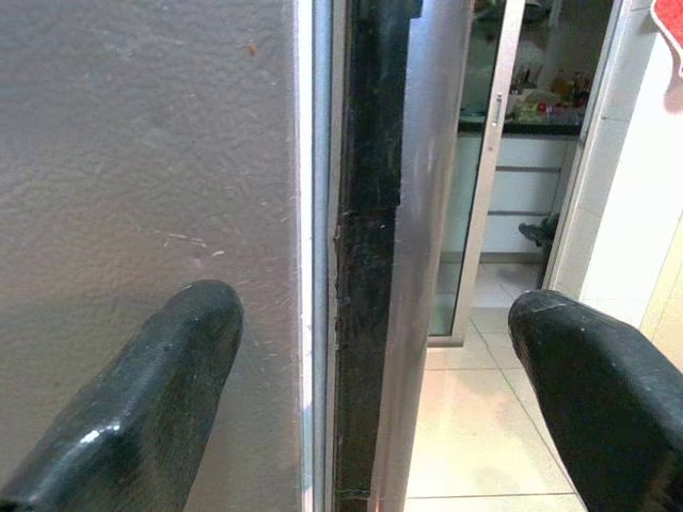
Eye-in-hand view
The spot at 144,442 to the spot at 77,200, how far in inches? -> 2.5 in.
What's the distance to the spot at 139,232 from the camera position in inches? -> 4.0 in.
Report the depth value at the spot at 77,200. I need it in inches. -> 3.8 in.
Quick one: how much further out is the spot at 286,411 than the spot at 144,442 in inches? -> 2.9 in.
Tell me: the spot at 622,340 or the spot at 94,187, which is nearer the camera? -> The spot at 622,340.
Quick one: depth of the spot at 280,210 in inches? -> 4.0 in.
